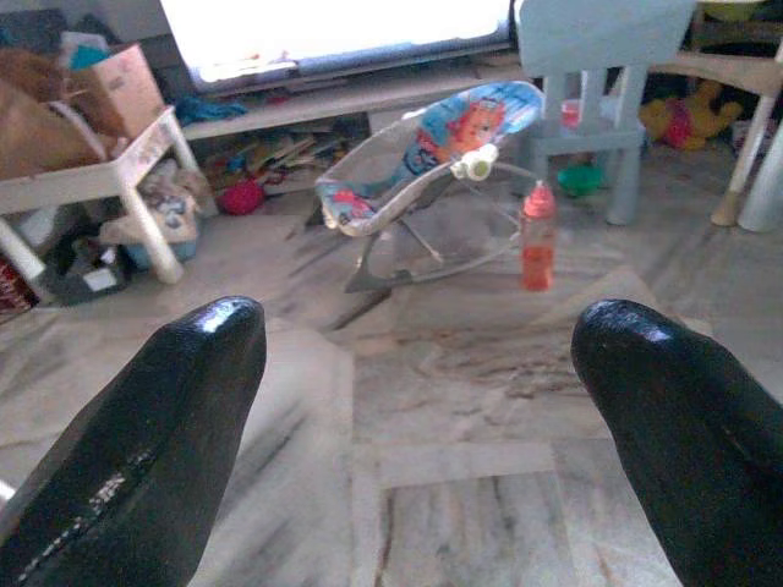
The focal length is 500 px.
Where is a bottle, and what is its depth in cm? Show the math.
Position in the image: (537, 236)
Opposite edges: (520, 236), (554, 236)
Apparent size = 554 - 520 = 34 px
Actual size: about 7.7 cm
Distance = focal length * actual size / apparent size = 500 * 7.7 / 34 = 113.2 cm
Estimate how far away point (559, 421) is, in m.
0.95
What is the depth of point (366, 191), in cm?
143.9
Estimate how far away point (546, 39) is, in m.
1.10
